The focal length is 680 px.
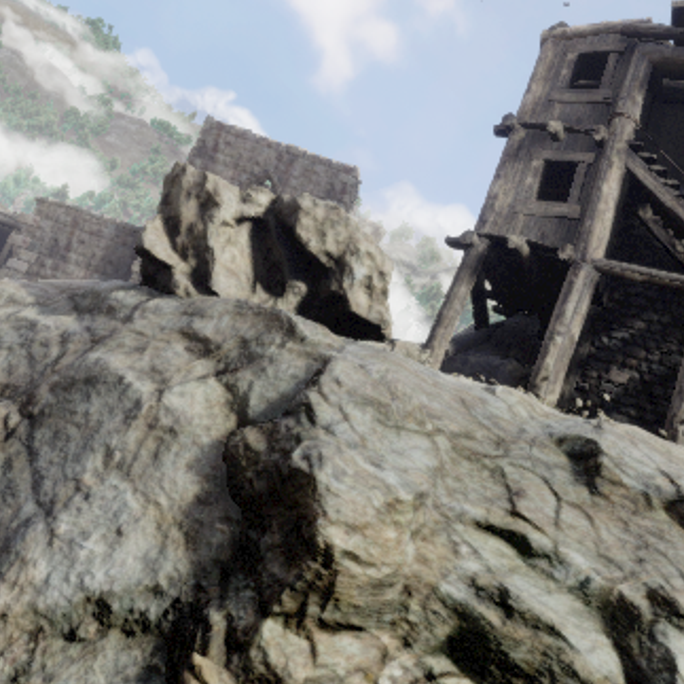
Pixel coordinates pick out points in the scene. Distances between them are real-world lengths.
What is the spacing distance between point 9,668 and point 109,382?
9.76ft

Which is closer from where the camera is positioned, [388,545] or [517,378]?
[388,545]

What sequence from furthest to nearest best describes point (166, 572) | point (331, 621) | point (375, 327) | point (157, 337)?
point (375, 327) > point (157, 337) > point (166, 572) > point (331, 621)

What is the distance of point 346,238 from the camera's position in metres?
9.64

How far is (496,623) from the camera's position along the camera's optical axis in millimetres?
5952

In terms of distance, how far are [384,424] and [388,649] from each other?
197 centimetres

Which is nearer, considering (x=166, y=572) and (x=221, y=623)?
(x=221, y=623)

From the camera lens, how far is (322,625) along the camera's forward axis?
5.91 m

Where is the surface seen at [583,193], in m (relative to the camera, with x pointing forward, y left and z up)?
(12.79, -4.87, 2.98)

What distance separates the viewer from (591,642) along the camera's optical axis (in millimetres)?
5907

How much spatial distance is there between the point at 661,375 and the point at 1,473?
11.1 meters

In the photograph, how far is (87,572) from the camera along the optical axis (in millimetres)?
6883

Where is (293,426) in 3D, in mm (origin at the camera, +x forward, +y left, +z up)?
(6890, 414, -763)

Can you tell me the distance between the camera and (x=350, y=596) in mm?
5879

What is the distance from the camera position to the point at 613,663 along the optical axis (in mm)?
5865

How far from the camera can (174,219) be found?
10648mm

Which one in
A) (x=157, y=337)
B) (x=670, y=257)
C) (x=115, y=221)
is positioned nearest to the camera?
(x=157, y=337)

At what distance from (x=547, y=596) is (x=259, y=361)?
3982 mm

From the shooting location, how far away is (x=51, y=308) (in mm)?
11583

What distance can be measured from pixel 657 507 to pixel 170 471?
5.08 metres

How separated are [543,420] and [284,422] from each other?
3.46m

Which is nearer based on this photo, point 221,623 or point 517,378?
point 221,623

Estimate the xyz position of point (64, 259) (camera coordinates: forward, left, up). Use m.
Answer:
(26.38, 9.83, 3.23)
